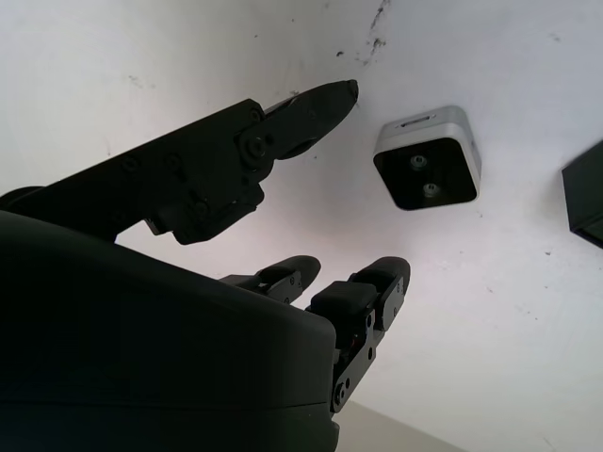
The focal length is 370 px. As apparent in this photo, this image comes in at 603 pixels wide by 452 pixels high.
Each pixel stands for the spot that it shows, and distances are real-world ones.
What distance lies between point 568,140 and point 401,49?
0.267 ft

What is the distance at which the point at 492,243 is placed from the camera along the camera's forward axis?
22.3 centimetres

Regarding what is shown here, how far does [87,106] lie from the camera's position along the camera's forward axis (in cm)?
25.6

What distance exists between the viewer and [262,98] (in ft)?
0.65

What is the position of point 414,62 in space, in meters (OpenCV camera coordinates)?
(0.044, -0.069, 0.154)

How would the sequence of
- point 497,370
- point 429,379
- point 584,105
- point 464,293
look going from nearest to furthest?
point 584,105
point 464,293
point 497,370
point 429,379

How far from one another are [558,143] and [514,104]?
1.11 inches

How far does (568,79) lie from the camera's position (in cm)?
13.9

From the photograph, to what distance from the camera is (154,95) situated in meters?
0.23

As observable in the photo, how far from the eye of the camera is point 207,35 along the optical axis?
0.592 feet

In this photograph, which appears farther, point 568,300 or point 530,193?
point 568,300

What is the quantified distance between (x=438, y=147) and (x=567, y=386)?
32.1 centimetres

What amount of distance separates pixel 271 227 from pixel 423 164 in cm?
15.0

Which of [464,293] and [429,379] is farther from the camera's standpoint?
[429,379]

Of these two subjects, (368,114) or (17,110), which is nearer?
(368,114)

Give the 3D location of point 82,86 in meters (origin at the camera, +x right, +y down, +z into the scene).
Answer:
(-0.150, -0.093, 0.242)

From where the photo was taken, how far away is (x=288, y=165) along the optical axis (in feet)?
0.76

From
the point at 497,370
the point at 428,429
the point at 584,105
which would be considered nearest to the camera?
the point at 584,105

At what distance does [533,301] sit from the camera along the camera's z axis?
10.06 inches

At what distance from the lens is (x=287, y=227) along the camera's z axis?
28.5 centimetres

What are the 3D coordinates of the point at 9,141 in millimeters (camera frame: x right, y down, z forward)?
(-265, -75, 324)

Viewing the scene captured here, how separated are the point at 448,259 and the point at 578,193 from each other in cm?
10.9

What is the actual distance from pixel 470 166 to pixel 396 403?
509mm
